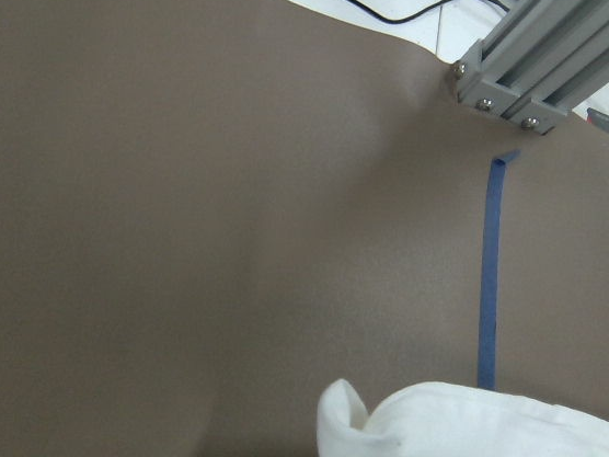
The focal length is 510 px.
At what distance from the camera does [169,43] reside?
269 millimetres

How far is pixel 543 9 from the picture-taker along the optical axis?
0.902 feet

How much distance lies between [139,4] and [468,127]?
20.3cm

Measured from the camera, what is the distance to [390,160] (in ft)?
0.931

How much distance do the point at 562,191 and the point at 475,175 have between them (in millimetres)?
64

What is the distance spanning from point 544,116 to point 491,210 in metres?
0.082

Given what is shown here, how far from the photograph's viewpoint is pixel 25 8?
0.817ft

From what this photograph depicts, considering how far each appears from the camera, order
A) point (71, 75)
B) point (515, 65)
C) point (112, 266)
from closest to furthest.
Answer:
point (112, 266), point (71, 75), point (515, 65)

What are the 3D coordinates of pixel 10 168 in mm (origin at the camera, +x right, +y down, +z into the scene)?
(-125, -26, 214)

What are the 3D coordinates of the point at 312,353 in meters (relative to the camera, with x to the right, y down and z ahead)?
(0.004, 0.055, 0.224)

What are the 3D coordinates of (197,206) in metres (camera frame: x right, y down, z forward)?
(-0.049, -0.010, 0.235)

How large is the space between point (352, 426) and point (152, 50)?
0.206 meters

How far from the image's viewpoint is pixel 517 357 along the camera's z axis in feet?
0.851

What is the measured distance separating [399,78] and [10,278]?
23.7 cm

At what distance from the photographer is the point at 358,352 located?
0.759 feet

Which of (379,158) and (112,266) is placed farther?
(379,158)

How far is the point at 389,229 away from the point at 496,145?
10.5cm

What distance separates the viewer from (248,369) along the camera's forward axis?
0.695ft

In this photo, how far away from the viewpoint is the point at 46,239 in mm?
207

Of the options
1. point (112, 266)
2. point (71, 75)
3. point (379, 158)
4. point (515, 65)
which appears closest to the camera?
point (112, 266)

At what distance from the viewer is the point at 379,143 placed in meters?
0.286

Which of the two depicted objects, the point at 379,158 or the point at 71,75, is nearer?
the point at 71,75

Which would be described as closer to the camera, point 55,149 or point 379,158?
point 55,149
